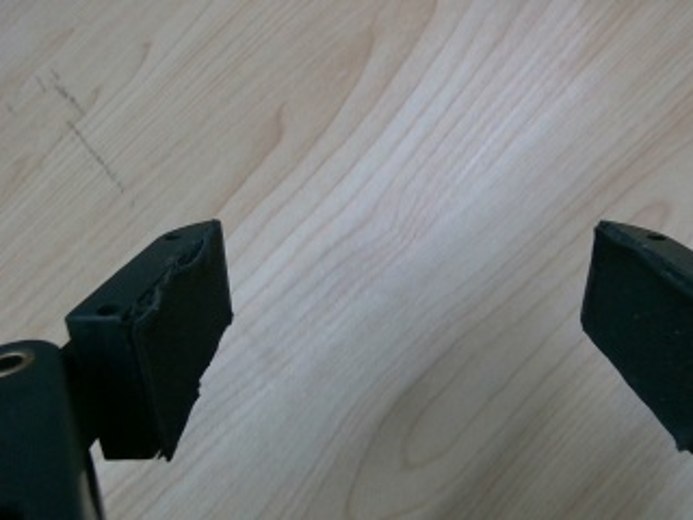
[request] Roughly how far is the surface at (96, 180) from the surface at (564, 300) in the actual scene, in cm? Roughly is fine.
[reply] 20
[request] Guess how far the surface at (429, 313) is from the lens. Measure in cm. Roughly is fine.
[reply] 14
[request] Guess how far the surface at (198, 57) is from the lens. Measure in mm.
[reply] 221
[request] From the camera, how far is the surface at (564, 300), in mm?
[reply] 129
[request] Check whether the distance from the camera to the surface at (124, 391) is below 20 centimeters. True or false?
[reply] True.
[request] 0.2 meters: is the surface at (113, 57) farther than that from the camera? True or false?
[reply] True.
